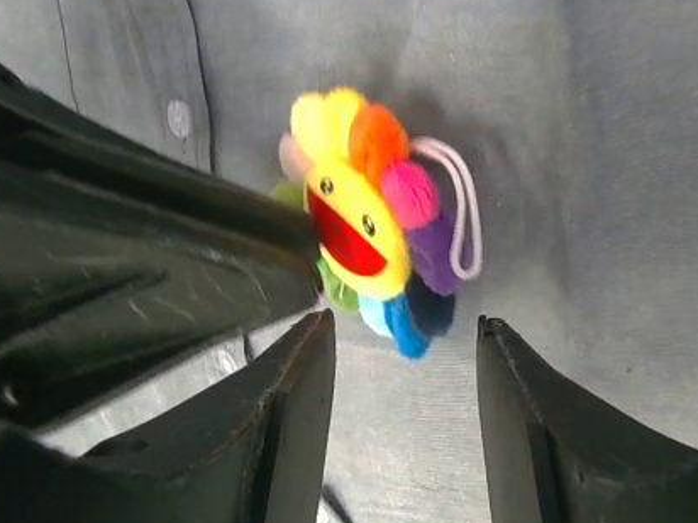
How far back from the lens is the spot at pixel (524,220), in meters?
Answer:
Approximately 0.155 m.
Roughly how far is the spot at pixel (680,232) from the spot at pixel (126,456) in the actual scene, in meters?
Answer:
Approximately 0.115 m.
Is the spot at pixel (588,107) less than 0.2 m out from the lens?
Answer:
Yes.
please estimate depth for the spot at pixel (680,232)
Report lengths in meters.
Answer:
Approximately 0.134 m.
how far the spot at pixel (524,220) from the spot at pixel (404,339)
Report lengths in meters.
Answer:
Approximately 0.043 m.
